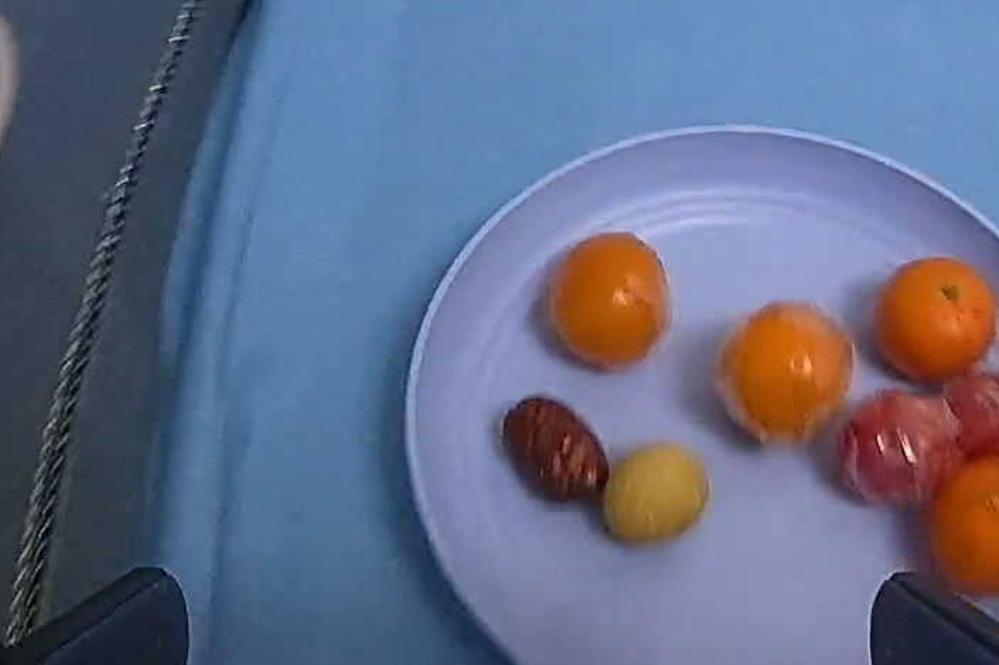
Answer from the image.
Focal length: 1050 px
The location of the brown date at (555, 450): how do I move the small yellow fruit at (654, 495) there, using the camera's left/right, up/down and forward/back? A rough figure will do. Left by 26 mm, then up by 11 mm, then forward by 10 mm
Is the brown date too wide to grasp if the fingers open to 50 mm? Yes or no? No
